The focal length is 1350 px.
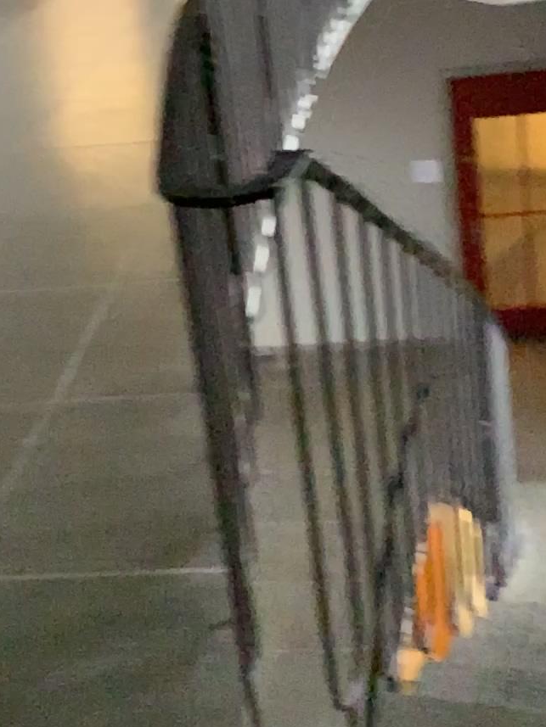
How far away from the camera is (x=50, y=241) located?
401 cm

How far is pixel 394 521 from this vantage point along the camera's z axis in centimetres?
270

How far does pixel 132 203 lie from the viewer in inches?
167

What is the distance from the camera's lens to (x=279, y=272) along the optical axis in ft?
7.51

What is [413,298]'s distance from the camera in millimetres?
2954

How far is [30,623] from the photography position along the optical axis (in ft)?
7.79

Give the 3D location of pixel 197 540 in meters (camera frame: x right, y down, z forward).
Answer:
(-0.14, 0.32, 2.54)

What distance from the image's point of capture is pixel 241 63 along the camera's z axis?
4040mm

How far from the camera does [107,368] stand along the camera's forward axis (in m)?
3.20

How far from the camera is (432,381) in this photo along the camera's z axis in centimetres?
299
